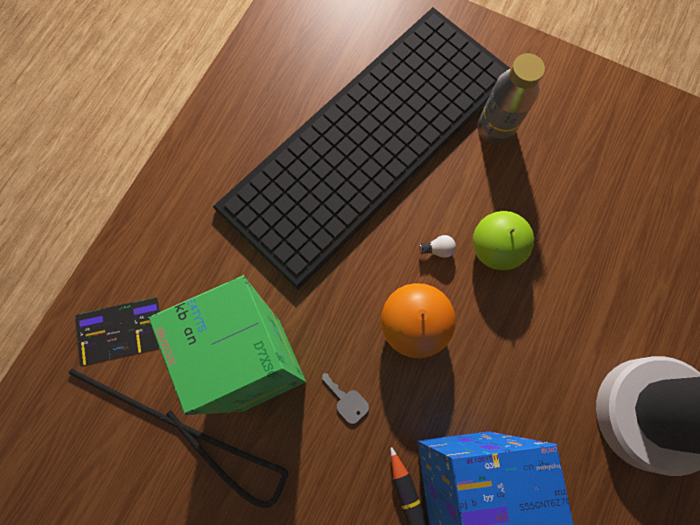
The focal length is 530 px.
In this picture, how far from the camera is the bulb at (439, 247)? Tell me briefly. 21.9 inches.
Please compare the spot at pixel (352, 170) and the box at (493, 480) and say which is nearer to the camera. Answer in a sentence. It looks like the box at (493, 480) is nearer.
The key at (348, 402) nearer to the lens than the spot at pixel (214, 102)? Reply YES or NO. YES.
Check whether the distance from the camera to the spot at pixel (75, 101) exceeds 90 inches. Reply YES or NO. NO.
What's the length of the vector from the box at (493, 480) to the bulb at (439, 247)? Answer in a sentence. My estimate is 10.2 inches.
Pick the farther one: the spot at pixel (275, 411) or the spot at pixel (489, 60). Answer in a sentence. The spot at pixel (489, 60) is further.
